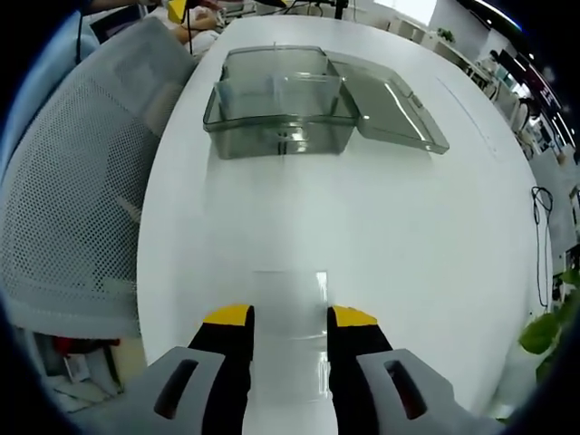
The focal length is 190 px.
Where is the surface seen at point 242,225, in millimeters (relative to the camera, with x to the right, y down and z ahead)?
(-36, 3, 139)

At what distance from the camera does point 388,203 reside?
0.492ft

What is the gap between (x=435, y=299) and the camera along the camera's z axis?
124 millimetres

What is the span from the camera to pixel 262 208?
0.14 meters

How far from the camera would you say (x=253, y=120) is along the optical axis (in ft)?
0.37

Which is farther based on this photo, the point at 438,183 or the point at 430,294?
the point at 438,183

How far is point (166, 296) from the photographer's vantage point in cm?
11.9

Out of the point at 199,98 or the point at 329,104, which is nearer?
the point at 329,104

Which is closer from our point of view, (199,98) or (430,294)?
(430,294)

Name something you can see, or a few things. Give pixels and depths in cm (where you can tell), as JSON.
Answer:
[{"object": "box", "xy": [281, 140], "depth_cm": 13.8}, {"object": "clear divider", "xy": [290, 290]}]

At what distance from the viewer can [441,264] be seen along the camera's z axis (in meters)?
0.13

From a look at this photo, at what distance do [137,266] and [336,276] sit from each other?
0.543 ft

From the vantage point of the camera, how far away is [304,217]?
0.470 ft

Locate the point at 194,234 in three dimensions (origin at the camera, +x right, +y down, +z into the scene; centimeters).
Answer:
(-7.5, 1.0, 13.6)

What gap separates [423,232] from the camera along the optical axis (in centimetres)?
14.3

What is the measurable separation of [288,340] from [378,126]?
18.9cm

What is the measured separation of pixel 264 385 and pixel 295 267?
0.313ft

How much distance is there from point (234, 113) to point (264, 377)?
23.2 cm
